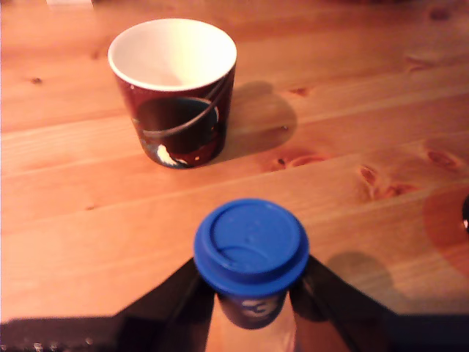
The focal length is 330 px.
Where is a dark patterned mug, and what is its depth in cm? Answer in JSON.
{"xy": [173, 65], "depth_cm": 26.2}
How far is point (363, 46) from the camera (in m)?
0.385
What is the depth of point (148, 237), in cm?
21.9
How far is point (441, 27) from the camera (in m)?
0.424
